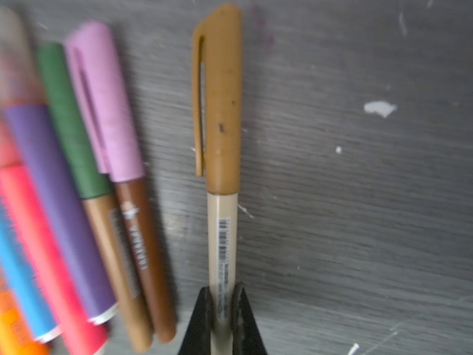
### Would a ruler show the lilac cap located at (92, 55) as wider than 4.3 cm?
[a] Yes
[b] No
b

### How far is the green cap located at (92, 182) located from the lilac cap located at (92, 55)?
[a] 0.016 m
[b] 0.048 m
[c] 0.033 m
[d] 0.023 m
b

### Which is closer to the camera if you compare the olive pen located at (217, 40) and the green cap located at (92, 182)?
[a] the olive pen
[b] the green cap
a

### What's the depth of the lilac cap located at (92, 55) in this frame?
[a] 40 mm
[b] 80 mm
b

